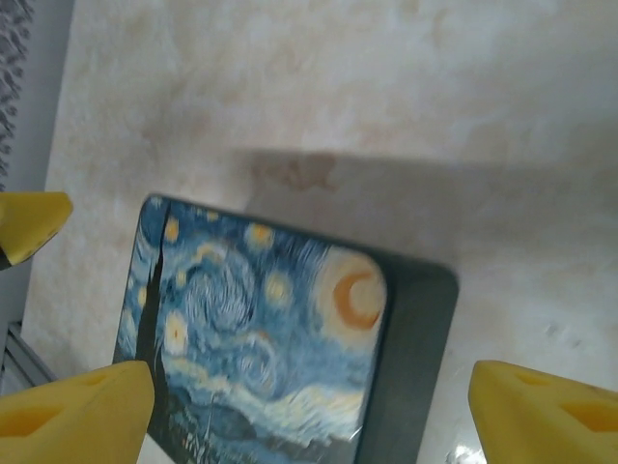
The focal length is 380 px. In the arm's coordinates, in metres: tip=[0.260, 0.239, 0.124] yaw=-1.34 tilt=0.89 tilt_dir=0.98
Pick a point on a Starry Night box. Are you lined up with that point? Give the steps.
Starry Night box: pixel (291, 345)
Spot straight below the gripper: (397, 356)
Offset right in the image ≈ -0.042 m
Offset up in the image ≈ 0.001 m
Image right, in the arm's axes = (cos(yaw), sin(yaw)) = (cos(-1.34), sin(-1.34)) = (0.229, -0.973)
Image up, in the arm's axes = (-sin(yaw), cos(yaw)) = (0.973, 0.229)
Move = offset right × image right + offset up × image up = -0.042 × (0.229, -0.973) + 0.001 × (0.973, 0.229) = (-0.009, 0.041) m
Target = tip + move = (0.260, 0.239) + (-0.009, 0.041) = (0.251, 0.280) m
Distance to move = √((-0.009)² + 0.041²) = 0.042 m
Lined up (within 0.02 m)? 0.042 ≥ 0.02, so no
